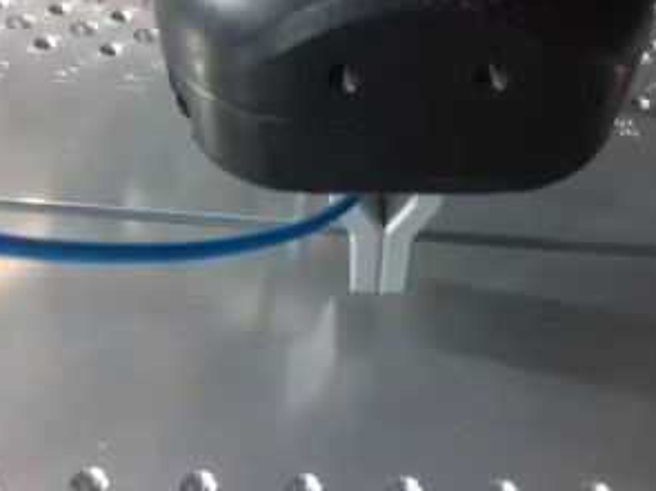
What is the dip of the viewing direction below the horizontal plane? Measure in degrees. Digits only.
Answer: 48
